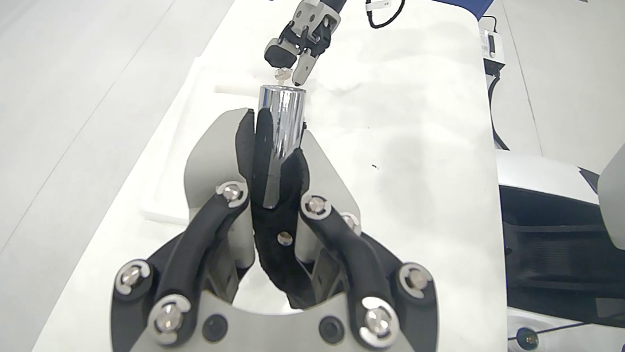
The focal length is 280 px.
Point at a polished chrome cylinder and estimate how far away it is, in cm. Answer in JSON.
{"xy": [284, 102], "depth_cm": 11.7}
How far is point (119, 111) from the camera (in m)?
1.25
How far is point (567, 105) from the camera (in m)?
1.31
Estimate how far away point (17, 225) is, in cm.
98.9
